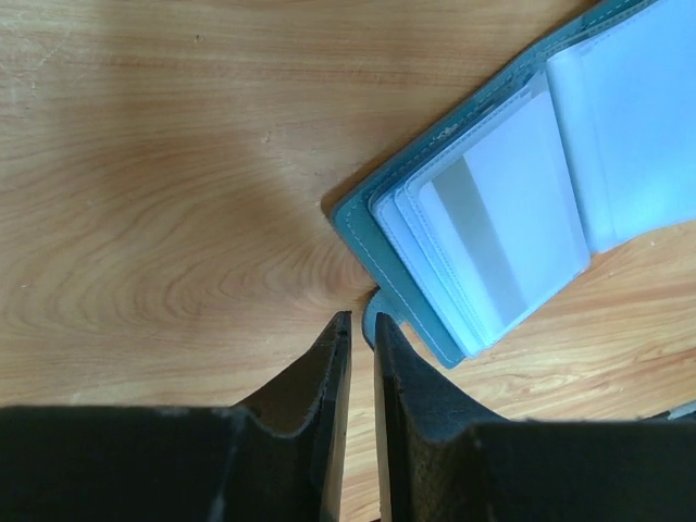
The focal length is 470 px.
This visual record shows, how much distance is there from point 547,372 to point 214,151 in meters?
0.21

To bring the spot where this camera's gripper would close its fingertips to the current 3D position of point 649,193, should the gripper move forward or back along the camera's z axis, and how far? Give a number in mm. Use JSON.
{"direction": "forward", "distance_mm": 31}

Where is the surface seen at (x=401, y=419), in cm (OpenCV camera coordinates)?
(0.8, 2.4, 6.9)

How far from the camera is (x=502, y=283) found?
0.582 feet

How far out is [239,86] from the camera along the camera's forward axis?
0.396 feet

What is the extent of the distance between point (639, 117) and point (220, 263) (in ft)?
0.49

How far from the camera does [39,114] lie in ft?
0.35

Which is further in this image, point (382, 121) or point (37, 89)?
point (382, 121)

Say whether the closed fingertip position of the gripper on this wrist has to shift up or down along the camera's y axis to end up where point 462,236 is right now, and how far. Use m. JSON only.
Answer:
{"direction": "up", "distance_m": 0.027}

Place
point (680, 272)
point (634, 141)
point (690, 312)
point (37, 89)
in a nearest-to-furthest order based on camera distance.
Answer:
point (37, 89) → point (634, 141) → point (680, 272) → point (690, 312)

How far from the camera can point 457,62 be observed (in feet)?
0.46

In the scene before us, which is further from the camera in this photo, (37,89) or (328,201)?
(328,201)

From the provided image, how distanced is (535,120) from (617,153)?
4.1cm

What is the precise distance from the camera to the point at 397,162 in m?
0.15

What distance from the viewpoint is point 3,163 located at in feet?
0.36

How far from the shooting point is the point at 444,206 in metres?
0.15

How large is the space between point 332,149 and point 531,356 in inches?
6.37

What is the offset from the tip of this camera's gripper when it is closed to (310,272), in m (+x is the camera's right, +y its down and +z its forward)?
(-0.017, -0.015, 0.008)

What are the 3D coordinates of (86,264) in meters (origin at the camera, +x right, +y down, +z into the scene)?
(-0.070, 0.001, 0.128)

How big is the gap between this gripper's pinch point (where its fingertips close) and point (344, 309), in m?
0.02

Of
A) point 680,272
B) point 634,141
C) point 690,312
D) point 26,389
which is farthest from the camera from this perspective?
point 690,312

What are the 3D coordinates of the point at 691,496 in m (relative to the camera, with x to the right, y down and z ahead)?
(0.022, 0.015, 0.029)

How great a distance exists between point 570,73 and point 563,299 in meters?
0.12

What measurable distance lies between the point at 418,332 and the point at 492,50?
0.332 feet

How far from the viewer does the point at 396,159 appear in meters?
0.15

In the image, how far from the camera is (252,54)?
0.387 ft

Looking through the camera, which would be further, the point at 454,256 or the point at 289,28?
the point at 454,256
